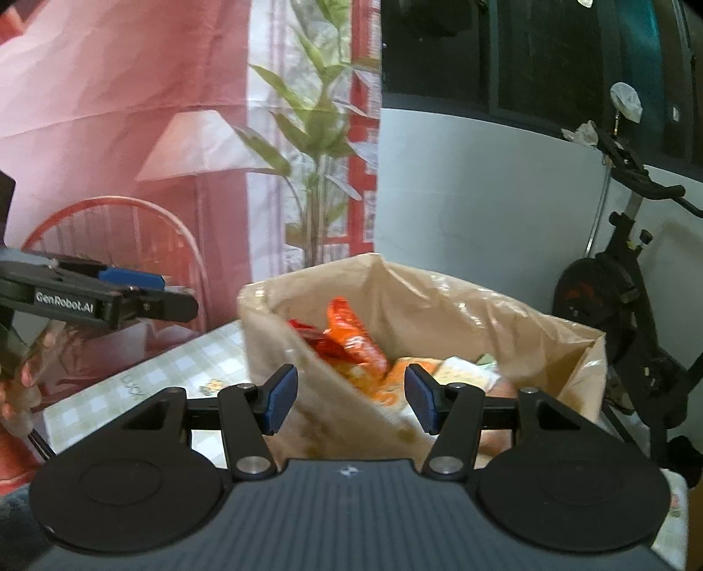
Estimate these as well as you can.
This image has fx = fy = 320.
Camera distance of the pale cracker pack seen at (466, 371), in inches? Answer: Around 10.9 inches.
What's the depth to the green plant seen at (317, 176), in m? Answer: Around 0.722 metres.
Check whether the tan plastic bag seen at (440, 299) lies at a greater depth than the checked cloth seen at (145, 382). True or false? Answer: False.
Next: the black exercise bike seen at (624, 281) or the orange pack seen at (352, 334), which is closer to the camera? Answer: The orange pack.
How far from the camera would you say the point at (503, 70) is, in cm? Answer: Around 106.4 centimetres.
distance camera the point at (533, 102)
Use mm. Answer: Around 1113 millimetres.
